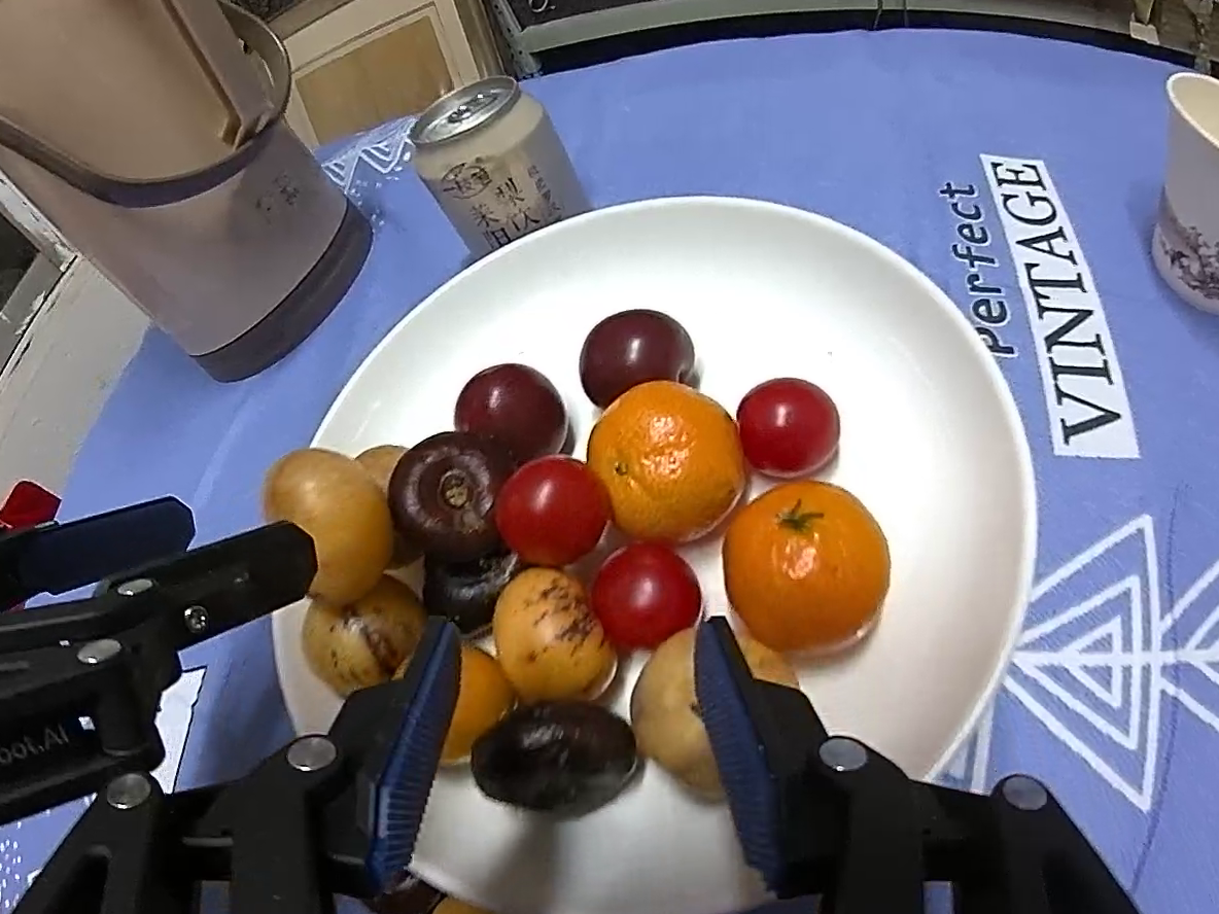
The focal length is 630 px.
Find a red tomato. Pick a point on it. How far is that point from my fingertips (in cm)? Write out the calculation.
Where the fingertips would meet: pixel (579, 652), depth ~ 12.9 cm
Red tomato: pixel (552, 512), depth ~ 16.6 cm
Ahead = object depth - fingertip depth = 16.6 - 12.9 = 3.7 cm
Right of the fingertips ~ -0.7 cm
Down from the fingertips ~ -2.8 cm
Total distance = sqrt(ahead**2 + right**2 + down**2) = sqrt(3.7**2 + (-0.7)**2 + (-2.8)**2) = 4.7 cm
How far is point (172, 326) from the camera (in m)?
0.34
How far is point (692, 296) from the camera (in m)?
0.24
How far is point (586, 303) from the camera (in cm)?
25.9
